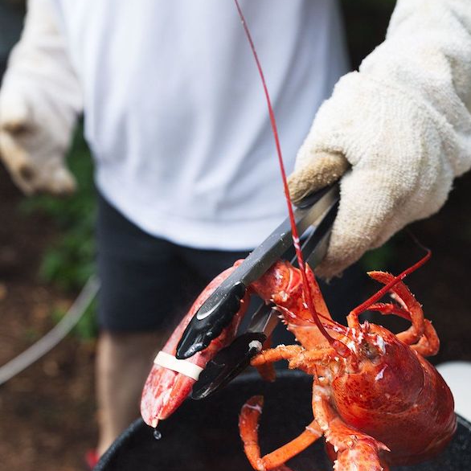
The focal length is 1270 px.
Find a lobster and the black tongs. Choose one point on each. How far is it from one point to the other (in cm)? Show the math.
Lobster: pixel (348, 416), depth ≈ 97.1 cm
Black tongs: pixel (238, 284), depth ≈ 90.8 cm
Offset in the image plane ≈ 12.7 cm
Depth offset = 97.1 − 90.8 = 6.3 cm
Distance = √(offset in the image plane² + depth offset²) = √(12.7² + 6.3²) = 14.2 cm
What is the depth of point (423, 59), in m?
1.035
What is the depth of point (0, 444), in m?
1.916
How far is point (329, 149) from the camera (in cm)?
101.8
